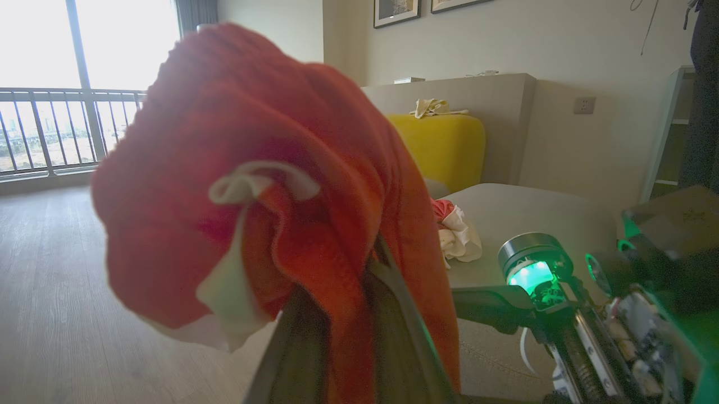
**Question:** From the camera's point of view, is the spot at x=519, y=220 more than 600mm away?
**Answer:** yes

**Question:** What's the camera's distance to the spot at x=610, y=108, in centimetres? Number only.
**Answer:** 132.3

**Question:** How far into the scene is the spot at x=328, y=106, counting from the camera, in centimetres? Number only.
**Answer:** 7.2

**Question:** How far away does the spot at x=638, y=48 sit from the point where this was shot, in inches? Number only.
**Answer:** 47.6

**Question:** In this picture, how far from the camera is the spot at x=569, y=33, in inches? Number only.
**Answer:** 54.6

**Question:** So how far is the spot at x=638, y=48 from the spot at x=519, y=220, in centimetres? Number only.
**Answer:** 122.9

